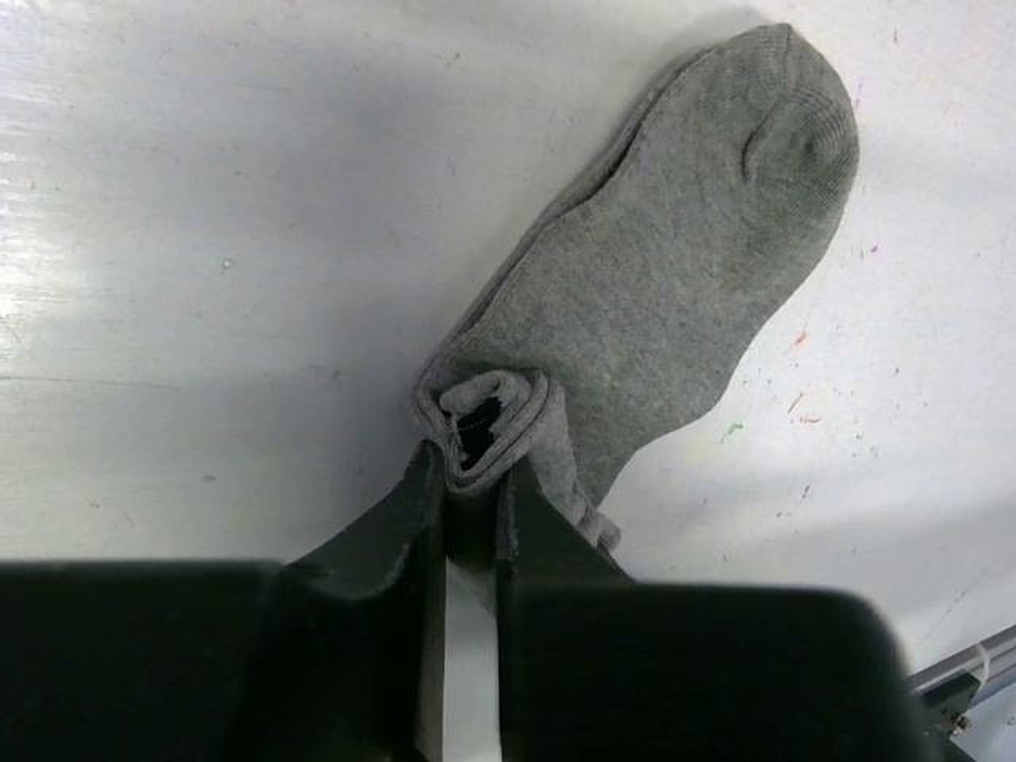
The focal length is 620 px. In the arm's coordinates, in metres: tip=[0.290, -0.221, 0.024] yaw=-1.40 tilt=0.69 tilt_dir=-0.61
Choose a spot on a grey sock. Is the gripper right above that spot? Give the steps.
Grey sock: at (608, 334)
Where the gripper would land: (451, 429)
Gap right in the picture ≈ 0.043 m
Gap up in the picture ≈ 0.023 m
Picture right, in the arm's axes = (cos(yaw), sin(yaw)) = (cos(-1.40), sin(-1.40)) = (0.170, -0.985)
Picture up, in the arm's axes = (-sin(yaw), cos(yaw)) = (0.985, 0.170)
Move = gap right × picture right + gap up × picture up = 0.043 × (0.170, -0.985) + 0.023 × (0.985, 0.170) = (0.030, -0.038) m
Goal = tip + move = (0.290, -0.221) + (0.030, -0.038) = (0.320, -0.259) m
Length of the move = √(0.030² + (-0.038)²) = 0.048 m
Lined up (within 0.02 m)? 0.048 ≥ 0.02, so no
